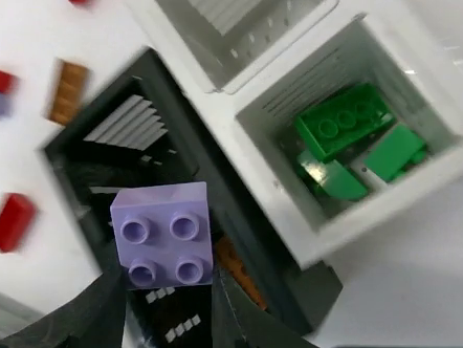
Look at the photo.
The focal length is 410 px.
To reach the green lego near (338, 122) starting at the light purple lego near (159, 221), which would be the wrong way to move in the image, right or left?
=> Left.
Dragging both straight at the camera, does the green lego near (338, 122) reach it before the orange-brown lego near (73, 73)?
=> Yes.
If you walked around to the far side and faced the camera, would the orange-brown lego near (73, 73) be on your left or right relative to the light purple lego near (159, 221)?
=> Right.
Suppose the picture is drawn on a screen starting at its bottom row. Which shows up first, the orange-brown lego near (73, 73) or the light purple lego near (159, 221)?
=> The light purple lego.
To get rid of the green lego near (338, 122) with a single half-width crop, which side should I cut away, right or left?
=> Right.
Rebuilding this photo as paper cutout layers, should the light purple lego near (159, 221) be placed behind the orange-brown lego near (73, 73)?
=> No.
